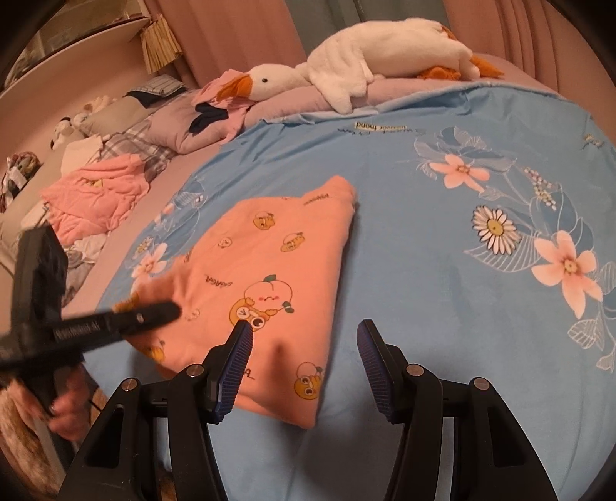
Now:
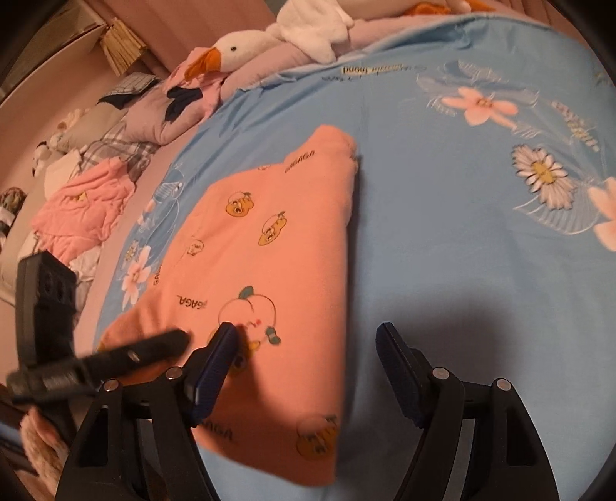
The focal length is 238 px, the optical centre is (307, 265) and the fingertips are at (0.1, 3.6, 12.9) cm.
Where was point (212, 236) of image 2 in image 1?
[240, 238]
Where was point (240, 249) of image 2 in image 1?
[263, 251]
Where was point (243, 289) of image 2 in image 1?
[267, 276]
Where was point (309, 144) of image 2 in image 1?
[325, 188]
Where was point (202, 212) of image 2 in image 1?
[232, 219]
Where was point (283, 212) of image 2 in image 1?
[302, 233]
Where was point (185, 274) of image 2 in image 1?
[214, 260]
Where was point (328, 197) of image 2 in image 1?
[335, 231]
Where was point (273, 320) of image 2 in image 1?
[289, 298]
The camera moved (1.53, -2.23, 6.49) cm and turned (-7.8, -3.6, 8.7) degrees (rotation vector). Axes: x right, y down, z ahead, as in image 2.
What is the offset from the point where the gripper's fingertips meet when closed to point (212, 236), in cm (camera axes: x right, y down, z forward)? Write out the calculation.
Match in image 1: (240, 238)
Lens distortion: too large to triangulate
Depth by eye: about 17.8 cm
Right of the camera: about -7.5 cm
Down from the camera: about -2.3 cm
From the fingertips = (right, down, depth) - fingertips = (-7.5, -2.3, 17.8) - (0.1, 3.6, 12.9) = (-7.6, -5.9, 4.9) cm
Between the fingers? no
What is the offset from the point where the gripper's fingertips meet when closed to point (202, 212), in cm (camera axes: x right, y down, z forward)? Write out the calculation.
Match in image 1: (232, 219)
Lens distortion: too large to triangulate
Depth by eye: about 19.9 cm
Right of the camera: about -9.6 cm
Down from the camera: about -4.8 cm
From the fingertips = (right, down, depth) - fingertips = (-9.6, -4.8, 19.9) - (0.1, 3.6, 12.9) = (-9.7, -8.4, 7.0) cm
Between the fingers? no
